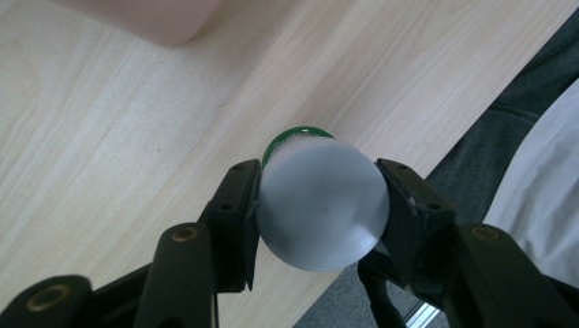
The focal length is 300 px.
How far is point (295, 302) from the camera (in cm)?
23.5
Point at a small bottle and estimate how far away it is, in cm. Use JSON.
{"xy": [324, 201], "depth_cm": 8.8}
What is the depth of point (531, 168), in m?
0.30
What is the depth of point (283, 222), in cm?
8.8
